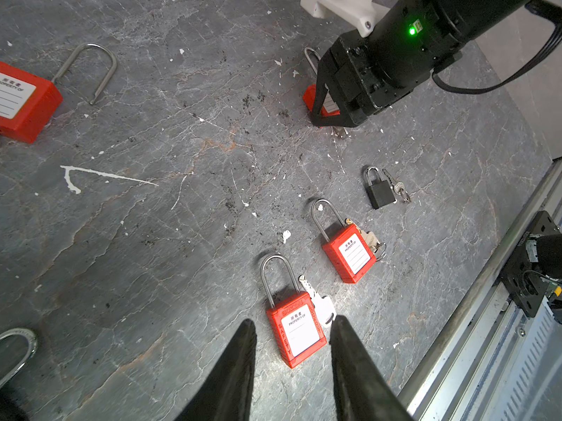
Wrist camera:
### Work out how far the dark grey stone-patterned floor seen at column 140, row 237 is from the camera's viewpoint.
approximately 0.205 m

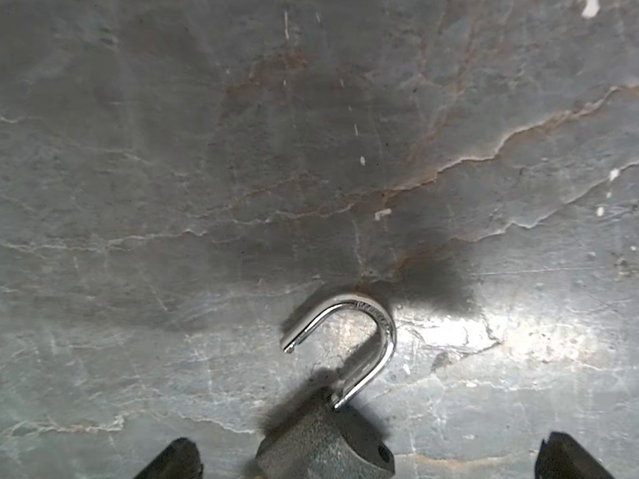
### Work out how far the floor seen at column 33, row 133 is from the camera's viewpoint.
approximately 0.113 m

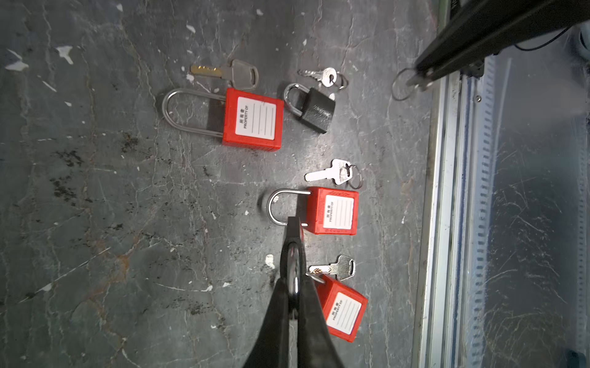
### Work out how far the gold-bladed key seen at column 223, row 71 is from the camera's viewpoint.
approximately 0.170 m

